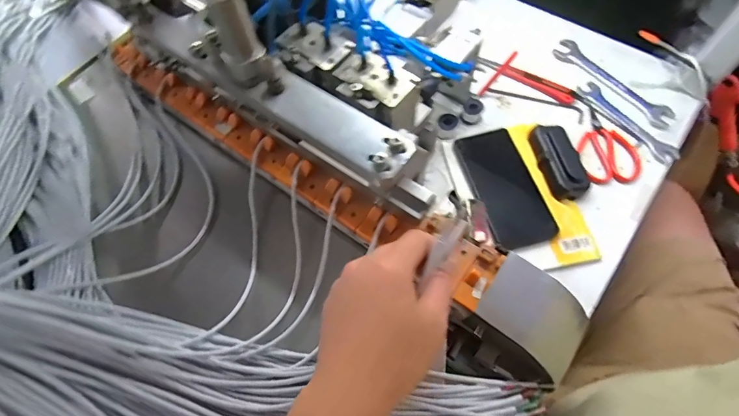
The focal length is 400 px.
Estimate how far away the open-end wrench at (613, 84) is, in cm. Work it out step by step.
Opposite edges: (559, 41), (671, 120)
True span across the line of sight ≈ 20.3 cm
Span in the image = √((671 − 559)² + (120 − 41)²) = 137 px
Depth = focal length × true span ÷ span in the image = 400 × 20.3 ÷ 137 = 59.3 cm
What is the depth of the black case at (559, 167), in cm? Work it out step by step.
Opposite edges: (540, 125), (577, 199)
True span across the line of sight ≈ 10.8 cm
Span in the image = √((577 − 540)² + (199 − 125)²) = 83 px
Depth = focal length × true span ÷ span in the image = 400 × 10.8 ÷ 83 = 52.0 cm
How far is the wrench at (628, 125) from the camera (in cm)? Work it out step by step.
Opposite edges: (580, 87), (674, 161)
True span across the line of sight ≈ 16.8 cm
Span in the image = √((674 − 580)² + (161 − 87)²) = 120 px
Depth = focal length × true span ÷ span in the image = 400 × 16.8 ÷ 120 = 56.0 cm
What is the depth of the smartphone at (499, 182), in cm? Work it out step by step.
Opposite edges: (478, 134), (531, 245)
True span across the line of sight ≈ 15.9 cm
Span in the image = √((531 − 478)² + (245 − 134)²) = 123 px
Depth = focal length × true span ÷ span in the image = 400 × 15.9 ÷ 123 = 51.7 cm
